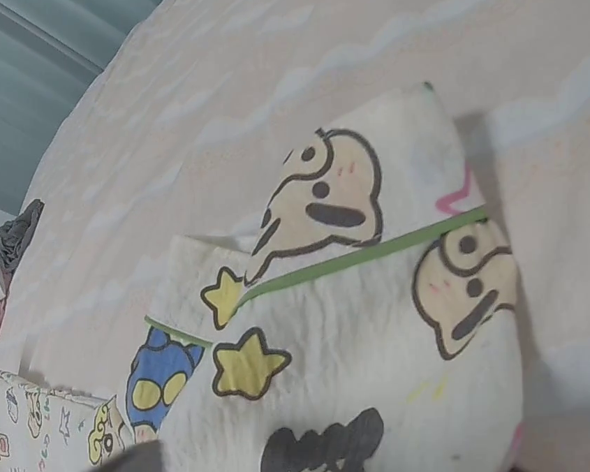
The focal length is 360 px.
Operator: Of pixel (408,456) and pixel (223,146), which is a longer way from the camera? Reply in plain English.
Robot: Pixel (223,146) is the farther one.
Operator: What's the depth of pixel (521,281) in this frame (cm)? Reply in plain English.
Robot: Approximately 7.9 centimeters.
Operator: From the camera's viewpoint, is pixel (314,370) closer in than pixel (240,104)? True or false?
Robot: true
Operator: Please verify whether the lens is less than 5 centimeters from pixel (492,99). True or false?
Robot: false
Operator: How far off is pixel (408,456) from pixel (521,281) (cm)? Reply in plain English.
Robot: Around 4.9 centimeters, point to point.
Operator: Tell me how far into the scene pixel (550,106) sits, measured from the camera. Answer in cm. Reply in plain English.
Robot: About 9.0 centimeters from the camera.
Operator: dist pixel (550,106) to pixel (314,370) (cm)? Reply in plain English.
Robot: Roughly 10.0 centimeters.
